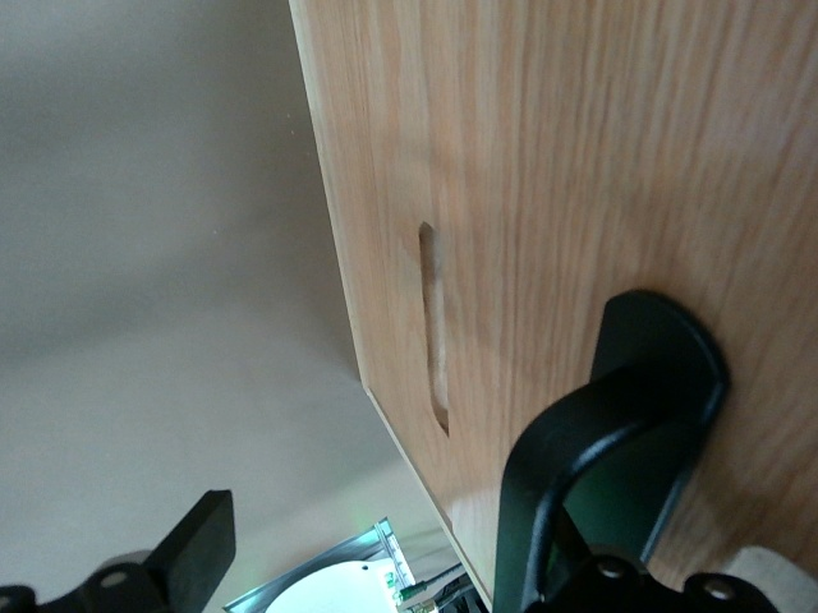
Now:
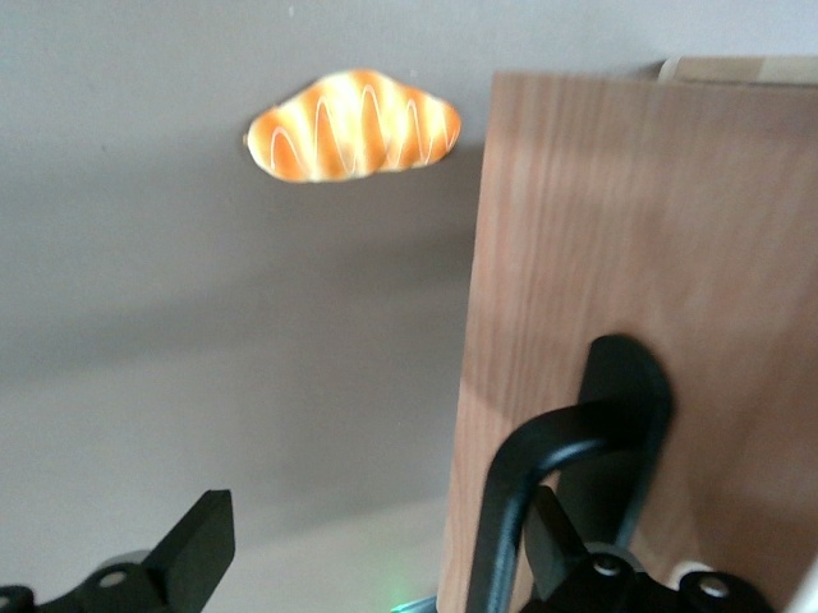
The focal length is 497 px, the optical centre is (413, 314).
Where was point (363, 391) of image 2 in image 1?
[26, 439]
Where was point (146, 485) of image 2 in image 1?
out of view
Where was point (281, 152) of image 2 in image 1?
out of view
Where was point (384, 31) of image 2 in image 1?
out of view
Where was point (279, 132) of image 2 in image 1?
out of view
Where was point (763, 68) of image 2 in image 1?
out of view
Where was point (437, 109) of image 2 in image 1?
out of view
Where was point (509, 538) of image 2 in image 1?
moved
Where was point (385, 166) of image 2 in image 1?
out of view
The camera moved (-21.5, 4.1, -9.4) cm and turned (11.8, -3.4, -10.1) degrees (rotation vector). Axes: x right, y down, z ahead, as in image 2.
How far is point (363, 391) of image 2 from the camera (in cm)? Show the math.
Match in image 1: (26, 439)
Lens distortion: small
With the camera's turn undone = (26, 439) rotated by (-11.8, 3.4, 10.1) degrees = (25, 475)
Parallax in x = 25 - 363 = -338 px
Pixels from centre = 25 - 413 = -388 px
Depth = (focal length * move right - pixels from centre * move ahead) / parallax = (497 * (-21.5) - (-388) * (-9.4)) / (-338) = (-10685.5 - 3647.2) / (-338) = -14332.7 / (-338) = 42.4 cm
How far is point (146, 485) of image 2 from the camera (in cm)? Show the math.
Match in image 1: out of view, so can't triangulate
Estimated depth: about 39.7 cm
